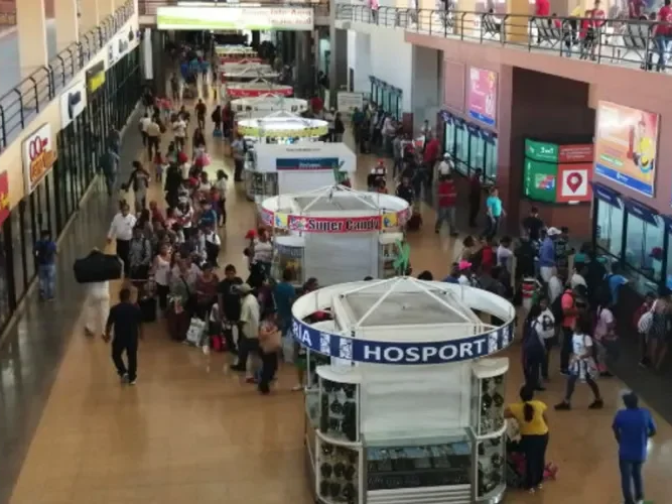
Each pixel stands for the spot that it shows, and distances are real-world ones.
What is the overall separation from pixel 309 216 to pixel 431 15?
1563 cm

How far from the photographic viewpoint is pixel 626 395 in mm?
9225

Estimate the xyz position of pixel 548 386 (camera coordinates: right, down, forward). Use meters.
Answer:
(2.83, 1.79, 13.36)

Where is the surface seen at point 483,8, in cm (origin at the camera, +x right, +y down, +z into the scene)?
(445, -737, 3050)

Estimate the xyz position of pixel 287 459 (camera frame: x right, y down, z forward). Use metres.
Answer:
(-0.53, 2.27, 11.12)

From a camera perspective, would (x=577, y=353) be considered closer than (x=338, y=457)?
No

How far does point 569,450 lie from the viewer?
444 inches

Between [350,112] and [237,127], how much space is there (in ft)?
40.0

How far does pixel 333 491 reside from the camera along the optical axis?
9904mm

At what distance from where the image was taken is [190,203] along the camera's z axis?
2112 centimetres

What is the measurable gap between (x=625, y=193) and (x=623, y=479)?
771 centimetres

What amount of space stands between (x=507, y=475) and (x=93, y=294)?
7839mm

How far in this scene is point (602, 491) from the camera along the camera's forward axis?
10.3 m

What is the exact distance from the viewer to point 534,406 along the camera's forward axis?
33.2ft

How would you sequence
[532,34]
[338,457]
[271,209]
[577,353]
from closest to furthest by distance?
1. [338,457]
2. [577,353]
3. [271,209]
4. [532,34]

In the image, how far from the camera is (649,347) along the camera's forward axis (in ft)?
45.2

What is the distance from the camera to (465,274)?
15305 millimetres

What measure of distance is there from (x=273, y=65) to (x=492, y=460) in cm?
5329

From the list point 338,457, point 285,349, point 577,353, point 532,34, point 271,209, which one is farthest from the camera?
point 532,34

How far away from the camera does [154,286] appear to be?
53.2ft

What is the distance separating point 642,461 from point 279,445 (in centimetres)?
410

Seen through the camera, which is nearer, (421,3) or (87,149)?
(87,149)

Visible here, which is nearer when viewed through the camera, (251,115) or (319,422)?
(319,422)
